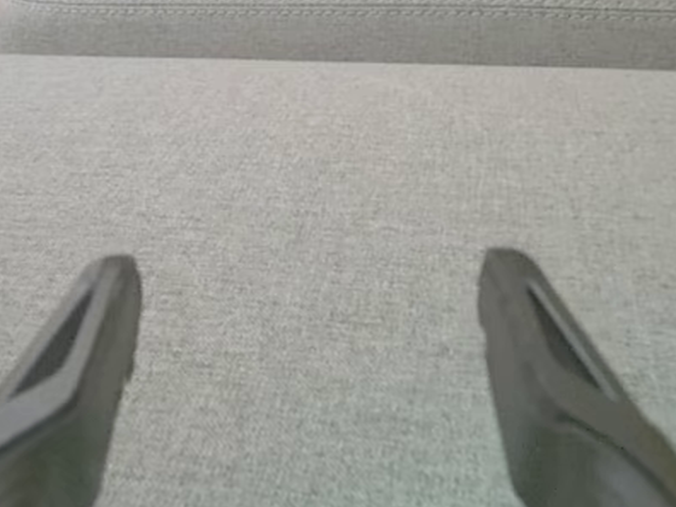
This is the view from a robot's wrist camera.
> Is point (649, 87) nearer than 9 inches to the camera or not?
No.
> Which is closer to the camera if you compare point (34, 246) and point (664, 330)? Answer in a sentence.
That's point (664, 330).
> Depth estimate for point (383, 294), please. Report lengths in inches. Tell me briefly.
Estimated at 7.6 inches.
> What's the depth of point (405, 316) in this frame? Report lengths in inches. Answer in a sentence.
Its depth is about 7.4 inches.
